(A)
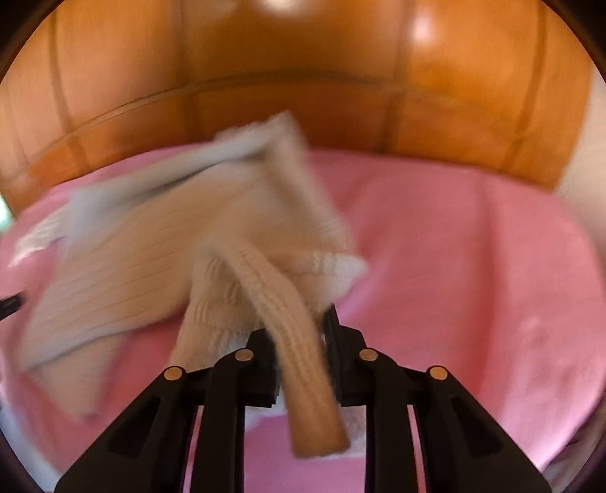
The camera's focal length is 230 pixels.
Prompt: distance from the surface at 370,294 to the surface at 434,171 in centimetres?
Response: Approximately 31.3 centimetres.

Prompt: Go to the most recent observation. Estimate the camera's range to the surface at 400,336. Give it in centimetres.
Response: Approximately 19.5 centimetres.

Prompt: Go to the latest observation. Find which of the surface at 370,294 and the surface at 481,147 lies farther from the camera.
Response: The surface at 481,147.

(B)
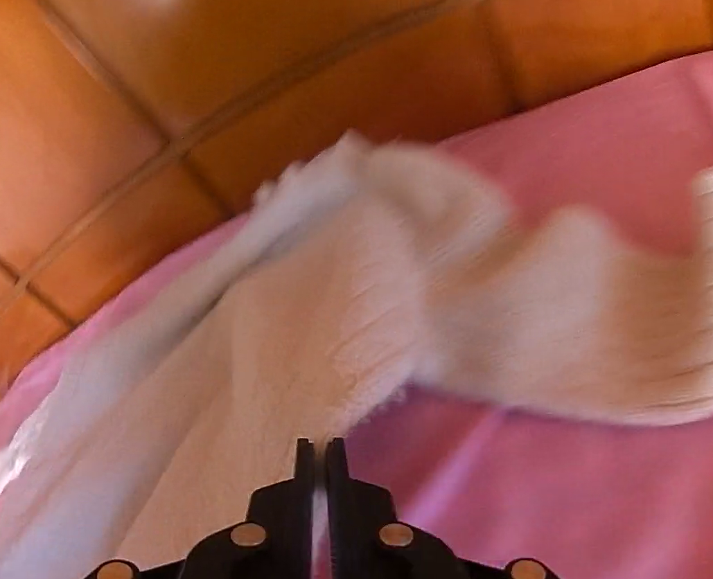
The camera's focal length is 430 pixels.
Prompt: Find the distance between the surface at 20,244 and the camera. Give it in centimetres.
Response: Approximately 51.1 centimetres.

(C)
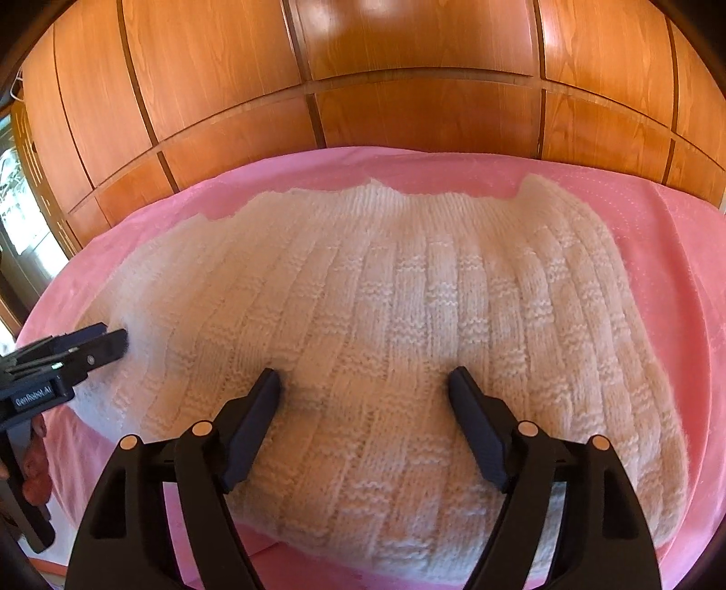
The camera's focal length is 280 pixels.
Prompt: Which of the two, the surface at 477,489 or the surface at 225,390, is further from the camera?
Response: The surface at 225,390.

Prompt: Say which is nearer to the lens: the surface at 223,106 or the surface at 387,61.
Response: The surface at 387,61.

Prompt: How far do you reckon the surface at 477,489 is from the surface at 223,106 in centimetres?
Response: Approximately 56.8 centimetres.

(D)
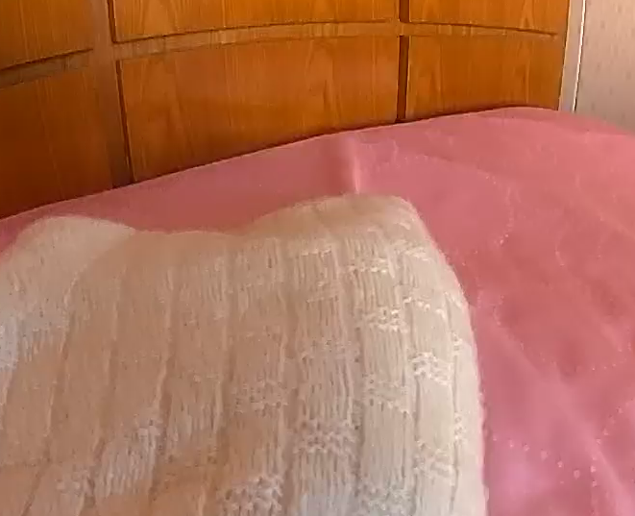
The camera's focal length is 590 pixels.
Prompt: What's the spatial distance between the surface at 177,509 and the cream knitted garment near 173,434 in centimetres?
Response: Approximately 2.9 centimetres.

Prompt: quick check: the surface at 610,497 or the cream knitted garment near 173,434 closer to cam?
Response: The cream knitted garment near 173,434.

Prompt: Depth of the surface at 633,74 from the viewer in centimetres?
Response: Approximately 89.3 centimetres.

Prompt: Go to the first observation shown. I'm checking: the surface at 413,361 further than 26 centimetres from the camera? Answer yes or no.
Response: No.

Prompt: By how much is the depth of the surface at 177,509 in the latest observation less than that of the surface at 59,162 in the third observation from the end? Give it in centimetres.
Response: 31.8 centimetres.

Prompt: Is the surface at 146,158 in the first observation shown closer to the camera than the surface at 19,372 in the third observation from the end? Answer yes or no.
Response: Yes.

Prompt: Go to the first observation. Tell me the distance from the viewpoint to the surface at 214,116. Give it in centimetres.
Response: Approximately 38.0 centimetres.

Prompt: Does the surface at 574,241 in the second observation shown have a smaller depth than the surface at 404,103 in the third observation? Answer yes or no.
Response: Yes.

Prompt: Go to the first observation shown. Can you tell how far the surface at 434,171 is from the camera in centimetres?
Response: Approximately 38.0 centimetres.

